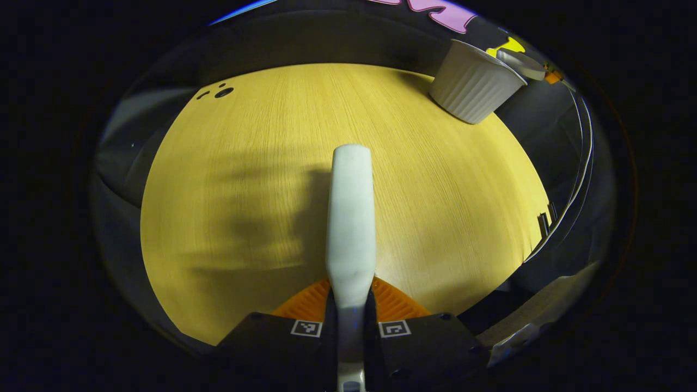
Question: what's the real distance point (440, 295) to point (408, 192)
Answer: Going straight from point (440, 295) to point (408, 192) covers 148 mm.

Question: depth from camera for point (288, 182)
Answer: From the viewpoint of this photo, point (288, 182) is 176 mm away.

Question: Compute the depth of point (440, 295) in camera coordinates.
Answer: Along the camera's viewing axis, point (440, 295) is 156 mm out.

